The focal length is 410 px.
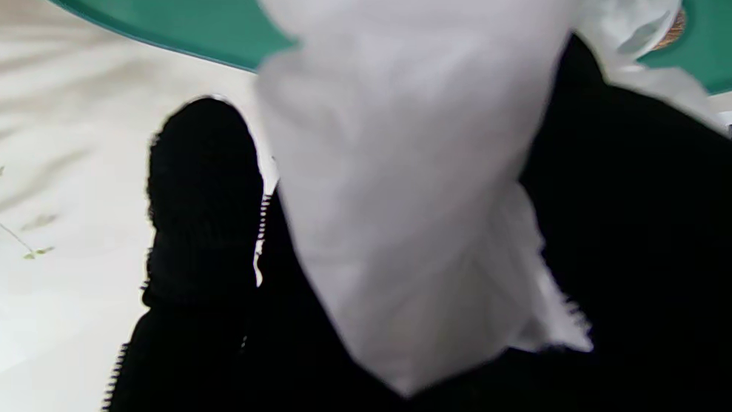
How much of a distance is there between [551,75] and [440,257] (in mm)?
42

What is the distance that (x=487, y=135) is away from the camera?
0.258 ft

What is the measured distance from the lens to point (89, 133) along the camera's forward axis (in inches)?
12.08

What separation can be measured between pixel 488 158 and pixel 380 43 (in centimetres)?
3.1

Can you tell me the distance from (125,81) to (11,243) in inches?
5.53

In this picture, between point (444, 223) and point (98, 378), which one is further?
point (98, 378)

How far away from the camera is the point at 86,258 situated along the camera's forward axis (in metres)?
0.310

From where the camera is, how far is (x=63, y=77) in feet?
0.966

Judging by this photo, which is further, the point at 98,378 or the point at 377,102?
the point at 98,378

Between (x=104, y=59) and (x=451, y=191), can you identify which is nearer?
(x=451, y=191)

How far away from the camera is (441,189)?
0.079 m

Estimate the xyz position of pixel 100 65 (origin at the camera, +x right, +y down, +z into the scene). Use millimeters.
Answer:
(-204, -108, 307)

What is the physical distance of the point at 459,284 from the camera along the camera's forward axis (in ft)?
0.257

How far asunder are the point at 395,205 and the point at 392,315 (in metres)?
0.021

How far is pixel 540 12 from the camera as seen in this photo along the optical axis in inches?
2.98

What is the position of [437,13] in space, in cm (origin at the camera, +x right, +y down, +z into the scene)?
(1.4, -3.7, 7.6)

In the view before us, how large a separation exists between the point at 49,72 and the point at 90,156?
0.213 ft

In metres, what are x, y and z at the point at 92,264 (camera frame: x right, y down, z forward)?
(-0.206, 0.044, 0.312)

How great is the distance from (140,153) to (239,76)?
0.355 feet

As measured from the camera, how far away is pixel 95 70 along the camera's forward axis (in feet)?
1.001

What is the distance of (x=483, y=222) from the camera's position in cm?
7.9
